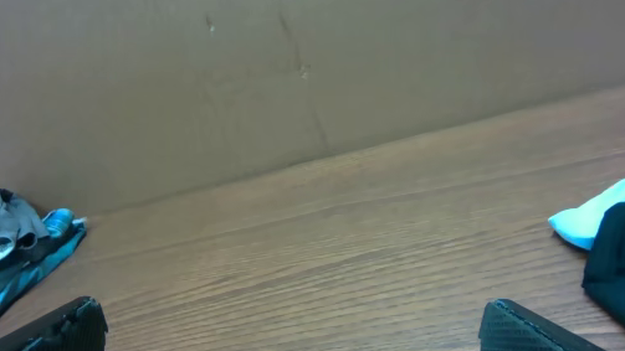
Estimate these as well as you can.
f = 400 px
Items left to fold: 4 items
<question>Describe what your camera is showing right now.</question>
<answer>A mostly bare wooden surface runs up against a plain brownish-grey wall, with a bundle of blue, grey and black fabric at the left edge, light blue and black items at the right edge, and two dark gripper fingers at the bottom.</answer>
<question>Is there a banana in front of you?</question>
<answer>No, there is no banana in view.</answer>
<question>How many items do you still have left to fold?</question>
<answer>I have 4 items left to fold.</answer>
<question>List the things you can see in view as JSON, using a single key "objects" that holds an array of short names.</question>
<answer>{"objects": ["wooden surface", "plain wall", "bundle of blue, grey and black fabric", "light blue item", "black item", "two black gripper fingers"]}</answer>
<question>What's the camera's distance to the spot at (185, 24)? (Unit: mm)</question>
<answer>560 mm</answer>
